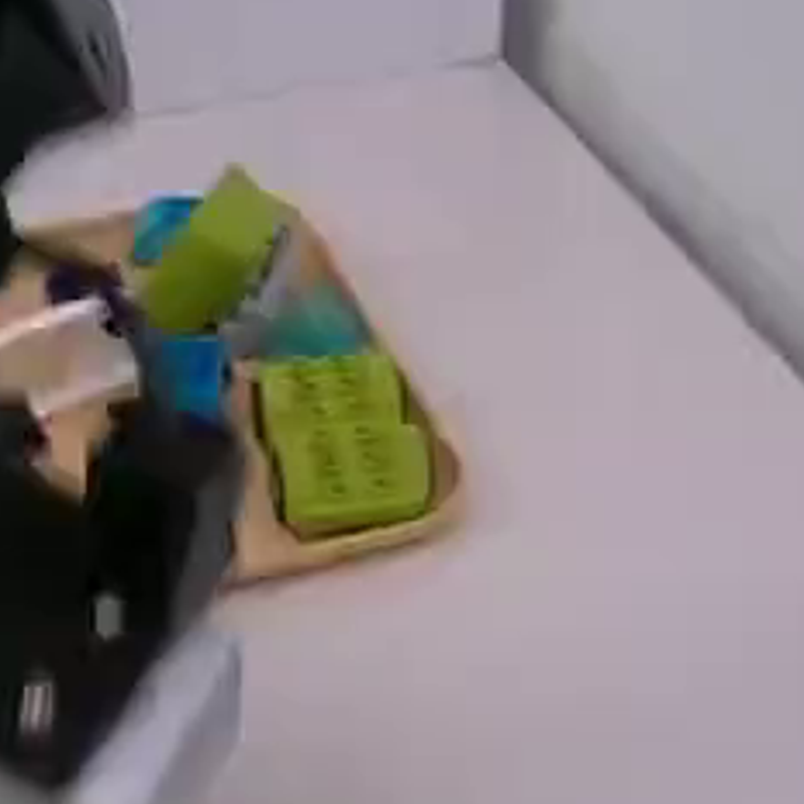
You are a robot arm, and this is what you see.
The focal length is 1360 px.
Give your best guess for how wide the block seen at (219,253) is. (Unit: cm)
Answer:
About 3.9 centimetres, judging by the image.
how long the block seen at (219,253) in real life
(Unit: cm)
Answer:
7.4 centimetres, roughly.
